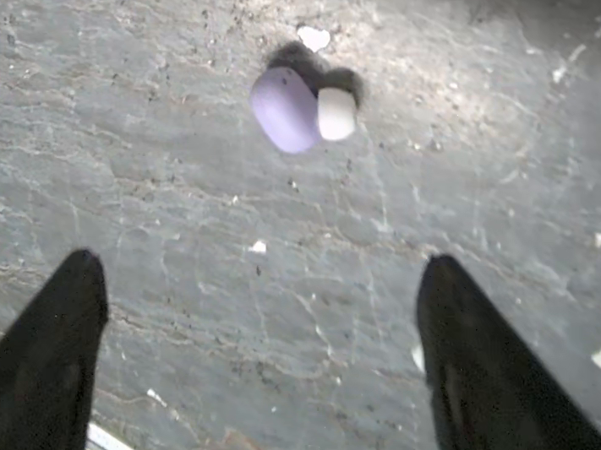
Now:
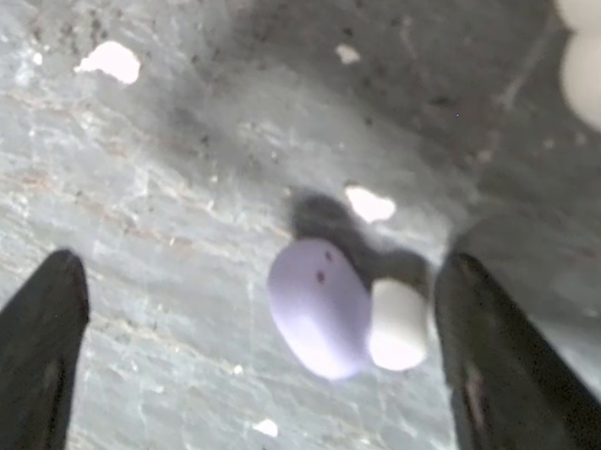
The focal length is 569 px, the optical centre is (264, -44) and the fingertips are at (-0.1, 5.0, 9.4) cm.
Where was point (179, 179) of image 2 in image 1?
[187, 47]
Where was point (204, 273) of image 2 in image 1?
[208, 121]
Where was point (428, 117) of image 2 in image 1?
out of view
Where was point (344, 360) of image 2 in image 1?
[303, 138]
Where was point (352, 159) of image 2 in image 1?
[300, 7]
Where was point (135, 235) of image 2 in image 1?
[157, 102]
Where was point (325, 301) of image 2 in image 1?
[286, 97]
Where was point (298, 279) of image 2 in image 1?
[270, 85]
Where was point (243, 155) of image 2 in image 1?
[230, 19]
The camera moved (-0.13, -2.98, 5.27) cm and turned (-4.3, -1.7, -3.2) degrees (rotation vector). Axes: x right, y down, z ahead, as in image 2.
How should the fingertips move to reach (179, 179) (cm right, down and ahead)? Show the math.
In image 1: (187, 47)
Lens distortion: small
With the camera's turn undone = (187, 47) rotated by (4.3, 1.7, 3.2) degrees = (201, 0)
Disparity in y = 0 - 179 = -179 px
Pixels from centre = 0 - (-44) = 44 px
Depth = (focal length * move down - pixels from centre * move ahead) / disparity = (569 * (-2.98) - 44 * 5.27) / (-179) = (-1695.62 - 231.88) / (-179) = -1927.5 / (-179) = 10.8 cm
Right of the camera ≈ -1.6 cm
Down from the camera ≈ 4.0 cm
Offset = (right, down, depth) - fingertips = (-1.6, 4.0, 10.8) - (-0.1, 5.0, 9.4) = (-1.5, -1.0, 1.4) cm
Between the fingers? no
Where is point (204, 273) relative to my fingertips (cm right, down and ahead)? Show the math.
In image 1: (208, 121)
Lens distortion: small
With the camera's turn undone = (208, 121) rotated by (4.3, 1.7, 3.2) degrees = (218, 72)
Disparity in y = 72 - 273 = -201 px
Pixels from centre = 72 - (-44) = 116 px
Depth = (focal length * move down - pixels from centre * move ahead) / disparity = (569 * (-2.98) - 116 * 5.27) / (-201) = (-1695.62 - 611.32) / (-201) = -2306.94 / (-201) = 11.5 cm
Right of the camera ≈ -1.2 cm
Down from the camera ≈ 6.0 cm
Offset = (right, down, depth) - fingertips = (-1.2, 6.0, 11.5) - (-0.1, 5.0, 9.4) = (-1.1, 1.0, 2.1) cm
Between the fingers? maybe
